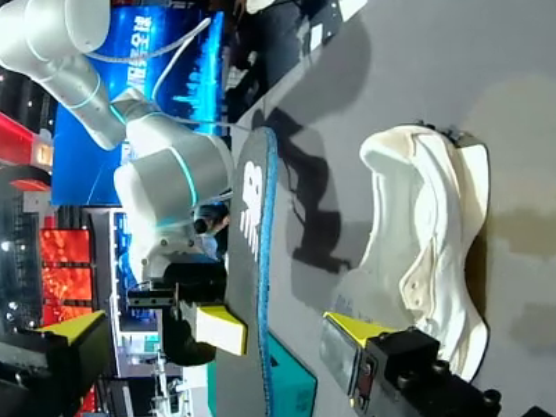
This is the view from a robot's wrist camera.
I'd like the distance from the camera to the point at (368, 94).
15.0 in
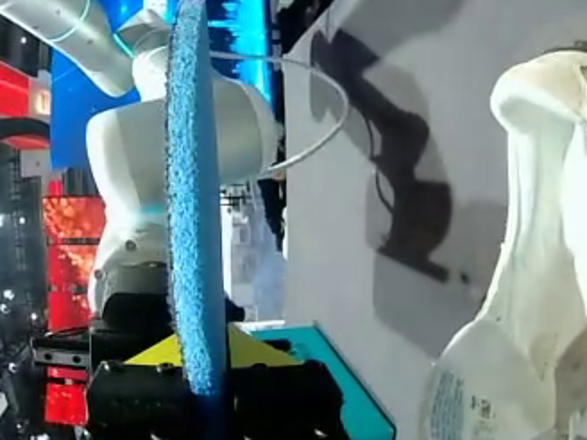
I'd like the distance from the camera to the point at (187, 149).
2.7 in
